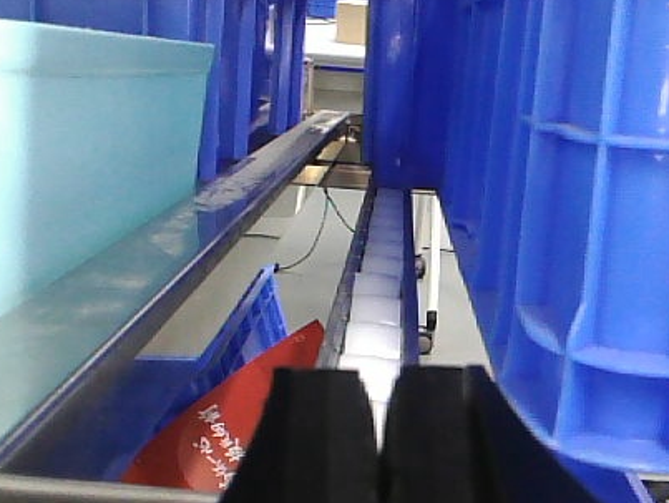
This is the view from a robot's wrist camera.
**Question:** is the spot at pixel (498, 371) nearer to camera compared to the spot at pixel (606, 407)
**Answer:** no

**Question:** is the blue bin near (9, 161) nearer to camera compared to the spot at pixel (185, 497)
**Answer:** no

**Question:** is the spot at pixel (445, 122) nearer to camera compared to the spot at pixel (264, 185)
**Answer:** no

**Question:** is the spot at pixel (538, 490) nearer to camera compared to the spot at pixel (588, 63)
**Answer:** yes

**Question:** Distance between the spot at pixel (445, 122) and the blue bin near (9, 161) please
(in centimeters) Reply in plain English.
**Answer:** Somewhere around 42.8 cm.

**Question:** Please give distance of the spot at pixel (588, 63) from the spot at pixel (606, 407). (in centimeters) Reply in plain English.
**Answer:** 8.8 cm

